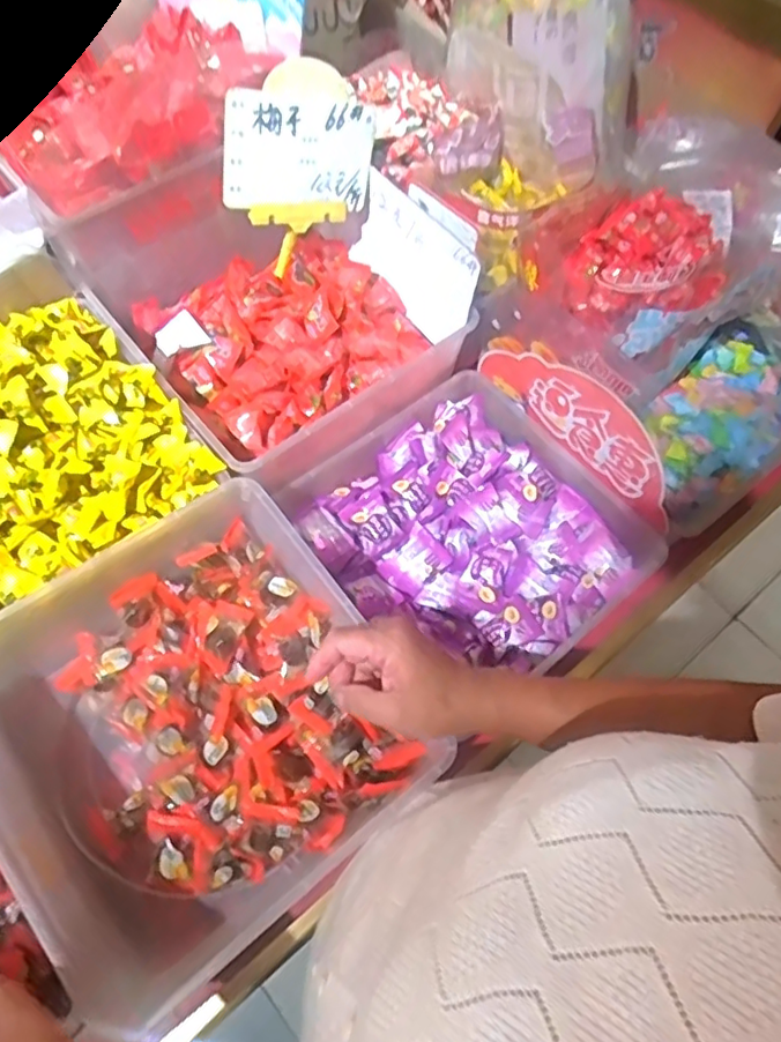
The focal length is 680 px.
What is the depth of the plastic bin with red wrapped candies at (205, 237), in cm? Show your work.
Edges: (43, 212), (454, 365)
Real size ≈ 45.0 cm
Size in pixels = sqrt((454 - 43)^2 + (365 - 212)^2) = 439 px
Depth = focal length * real size / size in pixels = 680 * 45.0 / 439 = 69.7 cm
